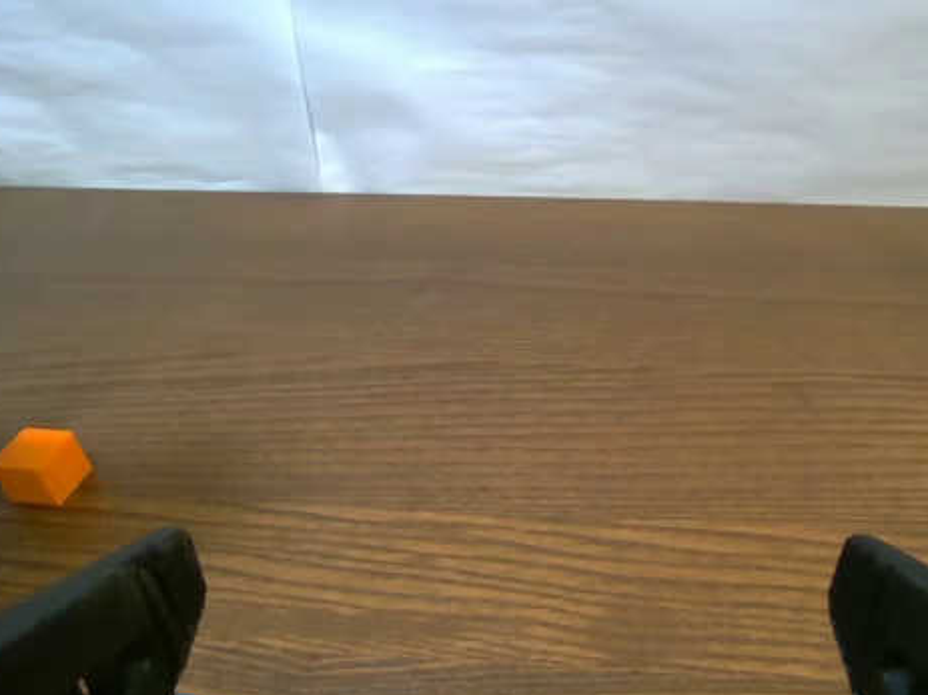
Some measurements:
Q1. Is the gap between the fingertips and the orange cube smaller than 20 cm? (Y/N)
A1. N

